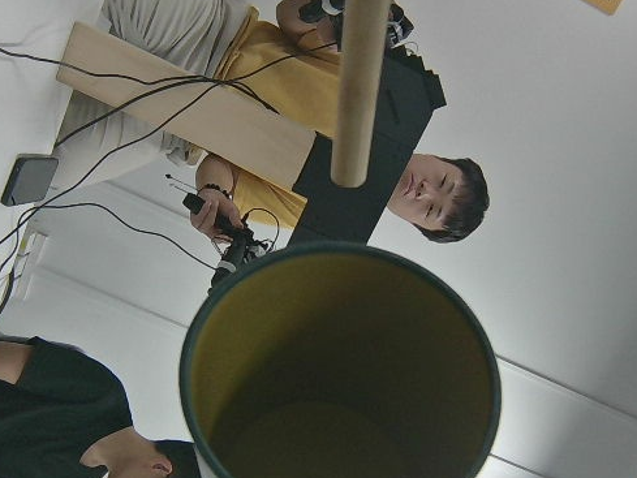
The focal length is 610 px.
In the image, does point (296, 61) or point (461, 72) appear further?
point (461, 72)

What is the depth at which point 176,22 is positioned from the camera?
1.253 m

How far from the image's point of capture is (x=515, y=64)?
222.9 cm

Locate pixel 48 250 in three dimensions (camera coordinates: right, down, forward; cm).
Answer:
(-105.3, 4.6, 236.5)

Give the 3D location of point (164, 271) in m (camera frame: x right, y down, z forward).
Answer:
(-0.611, 0.130, 2.404)

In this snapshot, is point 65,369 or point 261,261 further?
point 65,369

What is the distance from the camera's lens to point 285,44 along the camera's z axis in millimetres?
1457

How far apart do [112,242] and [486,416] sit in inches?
94.00

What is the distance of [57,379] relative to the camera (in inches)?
56.54

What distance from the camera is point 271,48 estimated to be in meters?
1.421

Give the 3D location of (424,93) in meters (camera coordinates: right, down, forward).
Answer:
(0.165, -0.228, 0.962)

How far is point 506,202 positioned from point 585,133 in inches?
15.03

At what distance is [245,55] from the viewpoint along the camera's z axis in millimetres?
1386

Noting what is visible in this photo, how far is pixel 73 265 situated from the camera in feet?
7.819

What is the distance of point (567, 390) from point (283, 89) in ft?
6.378

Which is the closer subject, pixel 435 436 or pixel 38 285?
pixel 435 436

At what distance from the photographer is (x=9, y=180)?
35.99 inches

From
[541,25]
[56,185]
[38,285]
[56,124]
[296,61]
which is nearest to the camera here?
[56,124]

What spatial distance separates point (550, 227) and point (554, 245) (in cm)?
7.9

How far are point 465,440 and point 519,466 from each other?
286.1 cm

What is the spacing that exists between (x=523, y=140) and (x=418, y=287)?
2.313 metres

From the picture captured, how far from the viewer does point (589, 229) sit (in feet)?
7.917

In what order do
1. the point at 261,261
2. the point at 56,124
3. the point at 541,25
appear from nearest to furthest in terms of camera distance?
the point at 261,261
the point at 56,124
the point at 541,25
